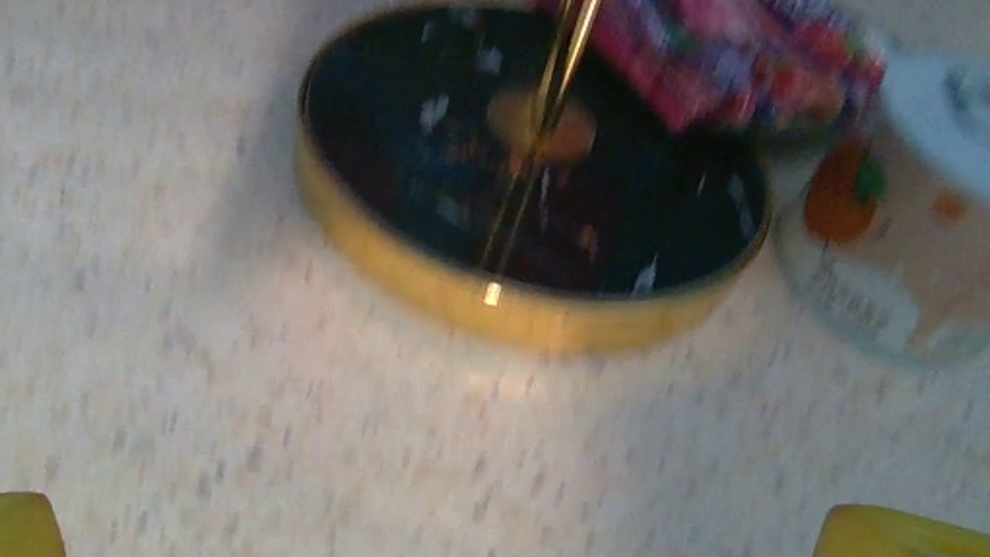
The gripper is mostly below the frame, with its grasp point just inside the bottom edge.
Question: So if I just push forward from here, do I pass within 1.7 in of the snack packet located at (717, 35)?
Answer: No

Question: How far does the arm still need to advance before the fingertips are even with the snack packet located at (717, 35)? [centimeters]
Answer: 21.8

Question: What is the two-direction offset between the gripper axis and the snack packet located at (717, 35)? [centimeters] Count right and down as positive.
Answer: [10.1, -2.3]

